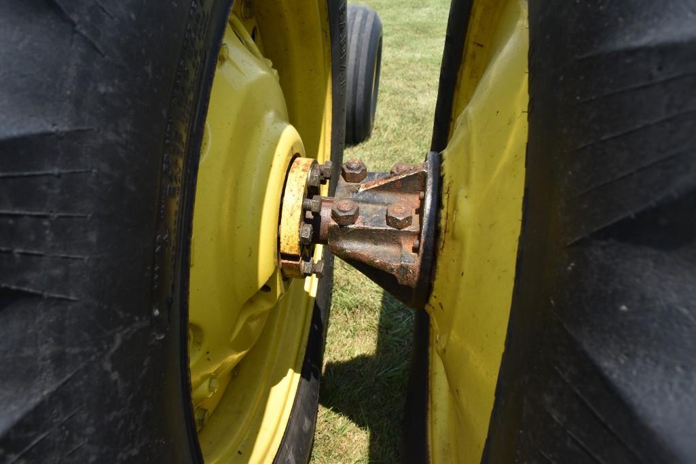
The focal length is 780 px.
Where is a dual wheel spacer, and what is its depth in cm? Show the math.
Pixel: (364, 223)
Edge pixels: (282, 207), (434, 238)
Size in the image = √((434 − 282)² + (238 − 207)²) = 155 px
Physical size ≈ 33.0 cm
Depth = focal length × physical size ÷ size in the image = 780 × 33.0 ÷ 155 = 166.1 cm
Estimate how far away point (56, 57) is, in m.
1.109
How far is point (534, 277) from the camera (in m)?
1.183
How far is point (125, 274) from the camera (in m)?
1.165
